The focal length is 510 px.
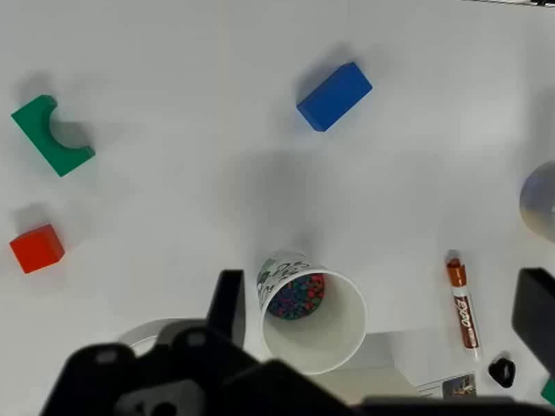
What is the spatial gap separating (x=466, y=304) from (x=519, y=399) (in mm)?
153

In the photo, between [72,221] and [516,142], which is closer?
[72,221]

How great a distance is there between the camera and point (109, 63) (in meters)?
0.441

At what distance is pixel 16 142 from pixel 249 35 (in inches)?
8.78

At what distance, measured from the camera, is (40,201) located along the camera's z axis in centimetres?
45.4

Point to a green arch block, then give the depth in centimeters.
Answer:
(49, 140), 42.5 centimeters

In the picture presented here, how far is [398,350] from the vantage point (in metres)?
0.544

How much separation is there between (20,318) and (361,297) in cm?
31.4

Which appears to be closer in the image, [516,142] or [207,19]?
[207,19]

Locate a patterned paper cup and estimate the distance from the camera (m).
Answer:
(319, 341), 0.443 m

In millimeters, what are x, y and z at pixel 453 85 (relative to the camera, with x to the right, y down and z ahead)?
(175, -121, 499)

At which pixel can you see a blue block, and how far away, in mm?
(335, 97), 442 mm

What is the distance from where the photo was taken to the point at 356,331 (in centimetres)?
42.1

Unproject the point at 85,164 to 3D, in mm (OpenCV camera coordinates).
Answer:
(-171, -38, 454)

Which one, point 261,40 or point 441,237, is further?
point 441,237

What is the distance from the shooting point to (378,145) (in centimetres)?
49.8

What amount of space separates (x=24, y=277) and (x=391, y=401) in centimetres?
44.5

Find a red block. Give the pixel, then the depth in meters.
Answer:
(38, 248), 0.436 meters

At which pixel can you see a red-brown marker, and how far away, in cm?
(465, 313), 53.7 cm

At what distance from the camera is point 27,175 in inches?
17.62

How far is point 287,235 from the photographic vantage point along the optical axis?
0.500 m

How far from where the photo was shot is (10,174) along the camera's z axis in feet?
1.460
